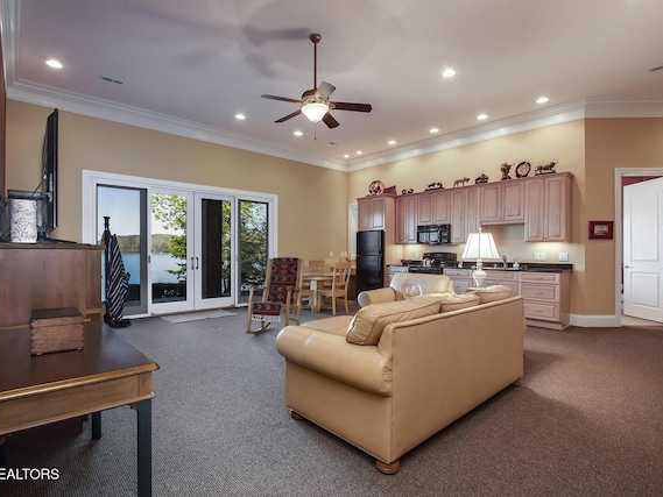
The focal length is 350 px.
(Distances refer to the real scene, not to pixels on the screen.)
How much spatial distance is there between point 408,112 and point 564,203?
282 centimetres

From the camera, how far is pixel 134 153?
5681 mm

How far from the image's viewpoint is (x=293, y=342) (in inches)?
90.7

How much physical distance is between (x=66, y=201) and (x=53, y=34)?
90.7 inches

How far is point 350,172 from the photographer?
9.16 meters

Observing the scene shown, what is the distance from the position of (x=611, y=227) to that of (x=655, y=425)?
4001 mm

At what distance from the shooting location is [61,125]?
5014 millimetres

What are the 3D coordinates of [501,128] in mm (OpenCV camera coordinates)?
(3055, -2159, 6400)

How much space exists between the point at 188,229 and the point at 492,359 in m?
5.46

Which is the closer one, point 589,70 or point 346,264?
point 589,70

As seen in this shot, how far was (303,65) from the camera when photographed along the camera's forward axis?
435 cm

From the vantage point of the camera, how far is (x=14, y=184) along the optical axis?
4.62 meters

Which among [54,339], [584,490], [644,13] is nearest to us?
[54,339]

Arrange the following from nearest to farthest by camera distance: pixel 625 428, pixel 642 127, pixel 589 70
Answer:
pixel 625 428, pixel 589 70, pixel 642 127

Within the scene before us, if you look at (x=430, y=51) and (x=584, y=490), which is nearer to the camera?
(x=584, y=490)

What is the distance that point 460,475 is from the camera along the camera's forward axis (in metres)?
1.85

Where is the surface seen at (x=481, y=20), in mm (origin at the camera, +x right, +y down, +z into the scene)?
(1485, -2260, 3518)

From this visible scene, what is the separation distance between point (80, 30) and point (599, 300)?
7.57 meters

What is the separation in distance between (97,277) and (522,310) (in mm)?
3386

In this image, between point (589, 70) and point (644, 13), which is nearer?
point (644, 13)

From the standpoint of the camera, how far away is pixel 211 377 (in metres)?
3.24

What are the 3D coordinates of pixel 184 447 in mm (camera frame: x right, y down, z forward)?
(-881, 1194, 2102)

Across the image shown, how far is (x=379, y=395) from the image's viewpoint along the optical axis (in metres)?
1.83
